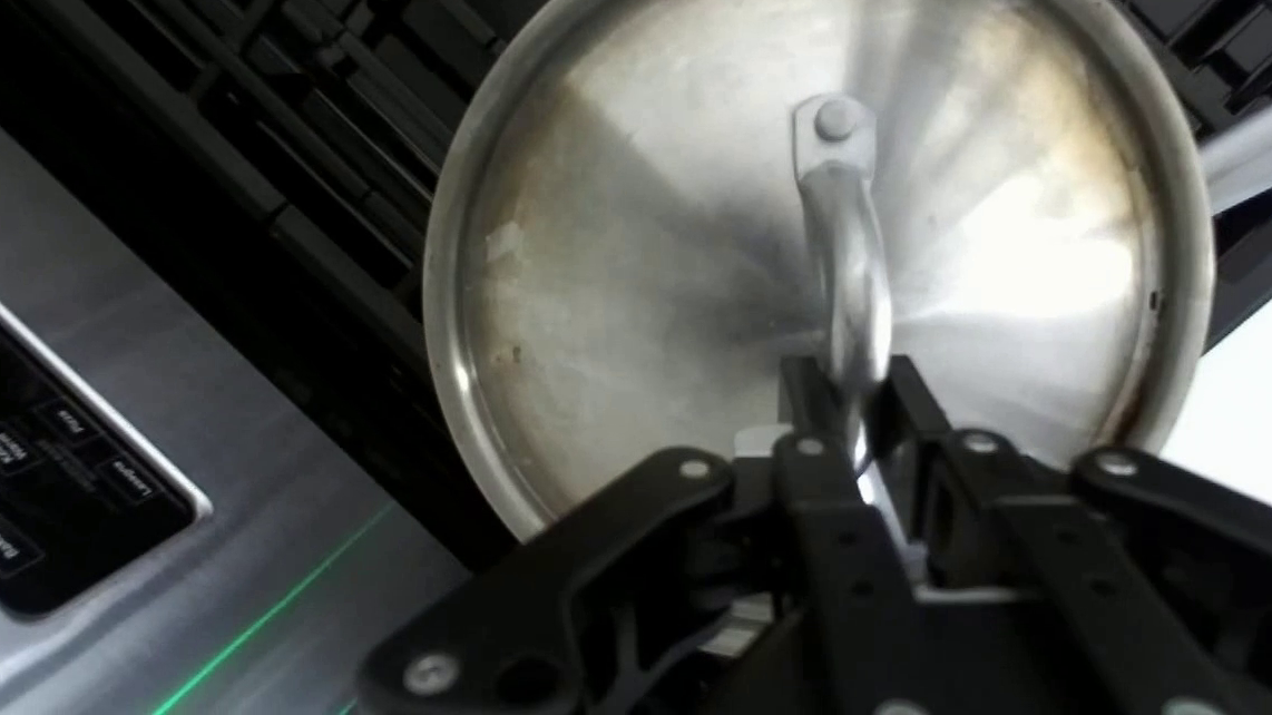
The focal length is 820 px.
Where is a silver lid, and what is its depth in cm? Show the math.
Position in the image: (624, 304)
Opposite edges: (427, 250), (1193, 147)
Span in the image = √((1193 − 427)² + (250 − 147)²) = 773 px
True span ≈ 18.6 cm
Distance from the camera = focal length × true span / span in the image = 820 × 18.6 / 773 = 19.7 cm
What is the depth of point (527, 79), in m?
0.202
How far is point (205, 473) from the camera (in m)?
0.303
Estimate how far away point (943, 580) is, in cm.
12.8
